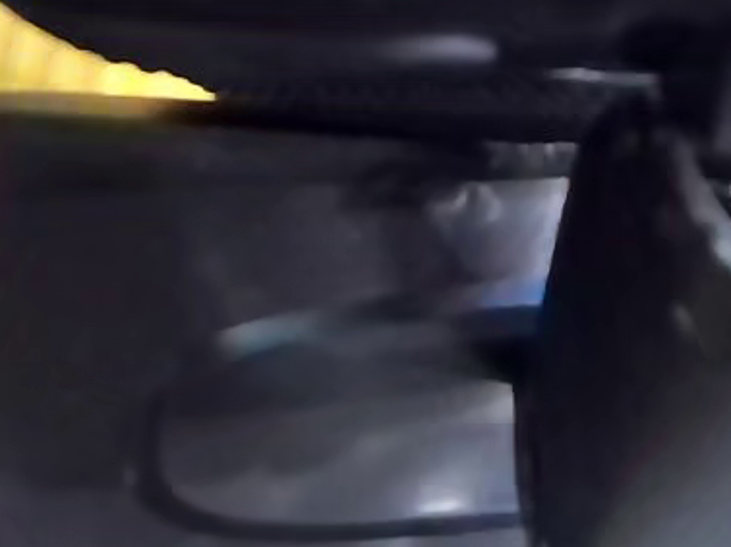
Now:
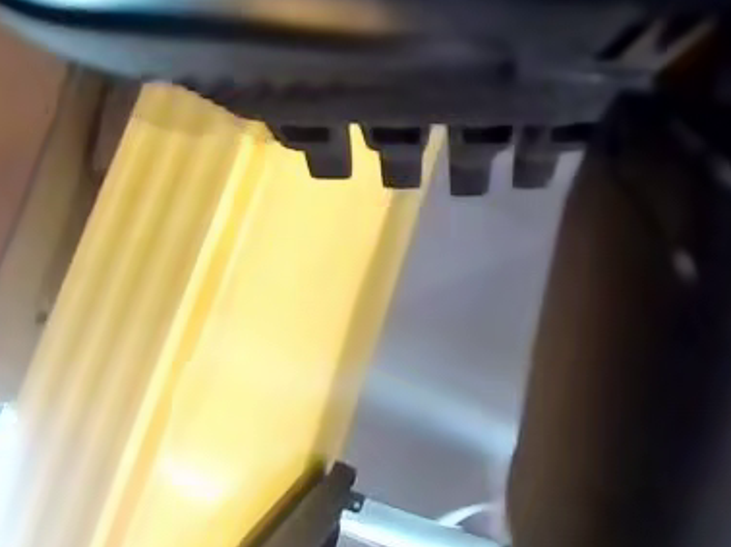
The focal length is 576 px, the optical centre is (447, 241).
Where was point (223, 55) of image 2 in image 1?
on the gripper
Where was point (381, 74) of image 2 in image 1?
on the gripper
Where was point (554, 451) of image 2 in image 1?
on the gripper
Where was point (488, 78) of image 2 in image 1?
on the gripper
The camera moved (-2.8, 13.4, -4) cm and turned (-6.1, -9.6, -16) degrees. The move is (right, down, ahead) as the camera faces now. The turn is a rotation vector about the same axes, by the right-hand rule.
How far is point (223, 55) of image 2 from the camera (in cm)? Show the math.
Match in image 1: it moves with the camera, so can't triangulate
Depth ~ 5.6 cm
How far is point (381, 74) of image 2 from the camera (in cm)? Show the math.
Match in image 1: it moves with the camera, so can't triangulate
Depth ~ 5.9 cm
